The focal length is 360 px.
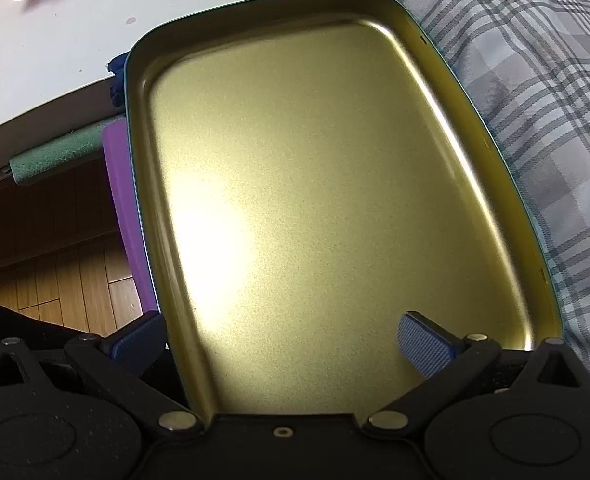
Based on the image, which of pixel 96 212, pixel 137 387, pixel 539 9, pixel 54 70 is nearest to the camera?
pixel 137 387

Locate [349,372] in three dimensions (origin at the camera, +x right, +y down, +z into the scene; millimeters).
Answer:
(29, 69, 177)

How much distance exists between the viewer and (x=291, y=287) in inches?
7.39

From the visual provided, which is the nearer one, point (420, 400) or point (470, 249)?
point (420, 400)

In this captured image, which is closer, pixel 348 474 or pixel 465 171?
pixel 348 474

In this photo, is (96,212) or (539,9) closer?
(539,9)

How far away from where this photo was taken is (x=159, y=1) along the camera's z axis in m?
0.275

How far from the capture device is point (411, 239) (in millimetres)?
198

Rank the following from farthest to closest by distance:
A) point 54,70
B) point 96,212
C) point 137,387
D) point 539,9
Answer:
point 96,212 > point 54,70 > point 539,9 > point 137,387

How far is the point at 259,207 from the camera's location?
20.0cm

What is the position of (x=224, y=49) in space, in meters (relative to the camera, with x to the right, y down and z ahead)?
(-0.051, -0.138, 0.232)

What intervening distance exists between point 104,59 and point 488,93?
0.984 ft

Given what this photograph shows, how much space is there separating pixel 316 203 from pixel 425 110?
0.103 metres

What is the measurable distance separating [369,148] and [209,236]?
0.108 meters

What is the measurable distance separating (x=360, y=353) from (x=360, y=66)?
188mm

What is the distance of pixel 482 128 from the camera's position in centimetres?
18.8

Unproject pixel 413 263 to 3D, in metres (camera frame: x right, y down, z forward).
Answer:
(0.067, 0.013, 0.194)

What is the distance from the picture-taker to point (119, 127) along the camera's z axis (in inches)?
8.32

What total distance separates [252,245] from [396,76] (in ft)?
0.507

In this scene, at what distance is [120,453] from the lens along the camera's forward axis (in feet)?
0.155

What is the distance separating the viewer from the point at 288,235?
19.6 cm

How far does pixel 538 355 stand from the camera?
0.077m

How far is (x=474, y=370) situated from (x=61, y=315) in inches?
21.65
